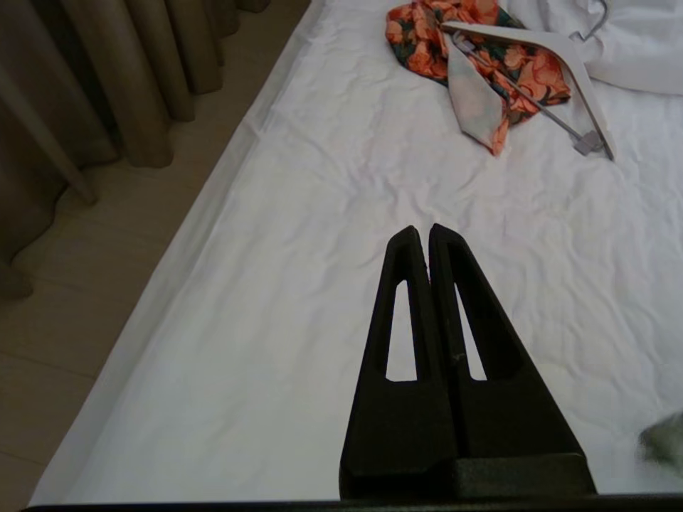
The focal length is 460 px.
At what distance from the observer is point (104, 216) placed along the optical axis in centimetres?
145.7

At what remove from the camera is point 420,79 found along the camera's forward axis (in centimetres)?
91.3

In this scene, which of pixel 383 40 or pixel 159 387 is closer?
pixel 159 387

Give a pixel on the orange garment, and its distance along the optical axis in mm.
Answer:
(476, 64), 902 mm

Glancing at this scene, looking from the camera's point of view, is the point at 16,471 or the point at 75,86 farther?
the point at 75,86

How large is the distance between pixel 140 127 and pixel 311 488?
119.7 cm

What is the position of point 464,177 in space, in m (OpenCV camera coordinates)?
(0.217, -0.139, 0.792)

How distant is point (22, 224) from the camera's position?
137.8cm

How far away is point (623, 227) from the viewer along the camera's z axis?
2.459 feet

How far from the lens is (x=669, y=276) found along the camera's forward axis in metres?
0.696

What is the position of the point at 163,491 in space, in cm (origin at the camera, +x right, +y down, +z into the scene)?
(-19.9, 26.5, 52.8)

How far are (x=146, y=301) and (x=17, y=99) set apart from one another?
3.090 feet

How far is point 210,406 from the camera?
1.888 ft

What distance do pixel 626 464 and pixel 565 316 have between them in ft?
0.721

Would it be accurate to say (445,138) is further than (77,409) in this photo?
No

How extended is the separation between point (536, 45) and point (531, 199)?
1.153 feet

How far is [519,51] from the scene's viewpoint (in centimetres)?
90.6

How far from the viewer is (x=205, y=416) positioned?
22.42 inches
